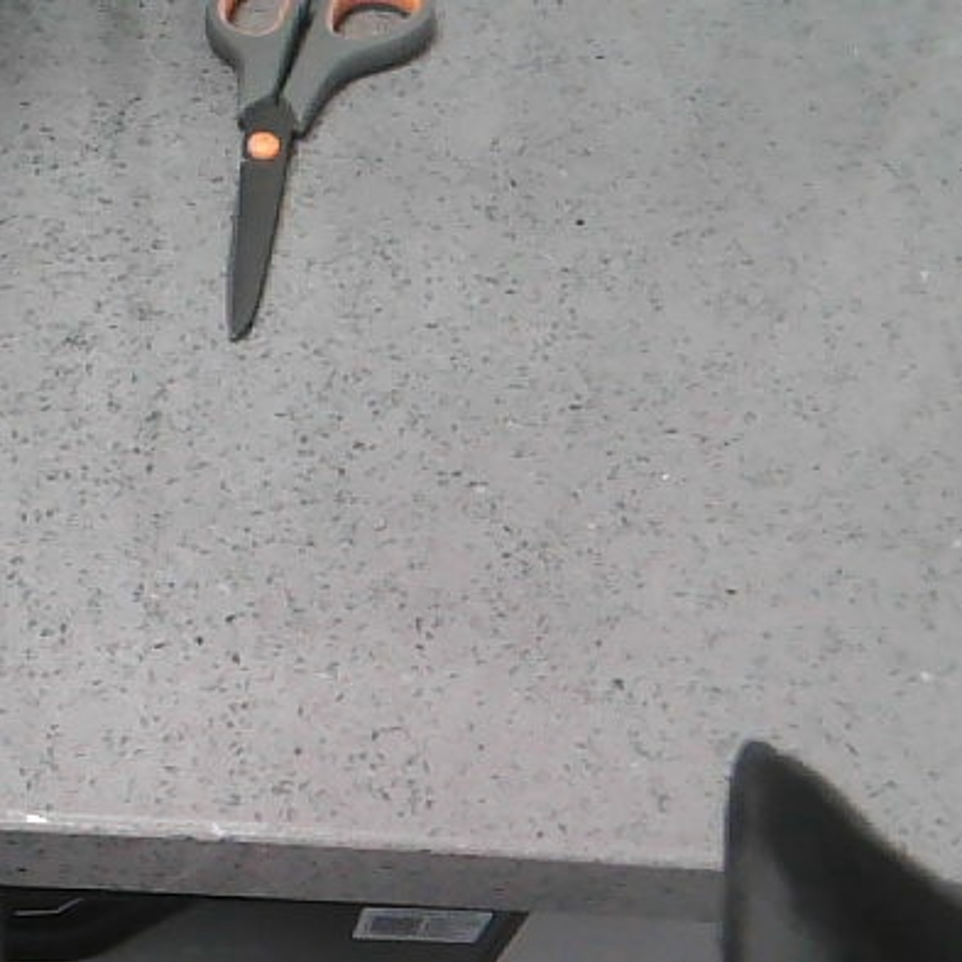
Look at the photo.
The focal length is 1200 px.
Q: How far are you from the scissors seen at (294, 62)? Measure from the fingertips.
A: Looks like 36.3 centimetres.
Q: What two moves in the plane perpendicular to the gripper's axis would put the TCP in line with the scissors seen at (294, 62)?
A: You'd move 2.3 centimetres left and 8.5 centimetres up.
